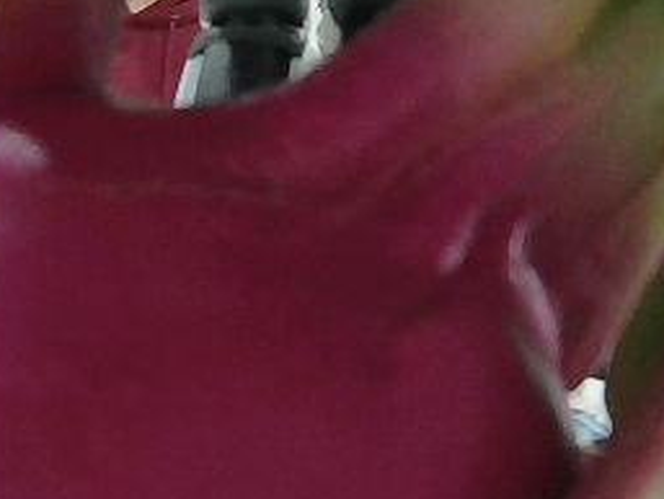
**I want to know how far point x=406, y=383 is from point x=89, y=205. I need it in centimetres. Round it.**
3 centimetres

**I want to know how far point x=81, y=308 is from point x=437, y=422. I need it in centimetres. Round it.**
3 centimetres

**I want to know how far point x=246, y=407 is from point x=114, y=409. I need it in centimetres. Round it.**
1 centimetre

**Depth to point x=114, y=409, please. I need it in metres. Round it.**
0.09 metres

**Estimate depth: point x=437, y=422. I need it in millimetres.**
91 millimetres

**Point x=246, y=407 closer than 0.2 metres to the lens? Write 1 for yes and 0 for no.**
1

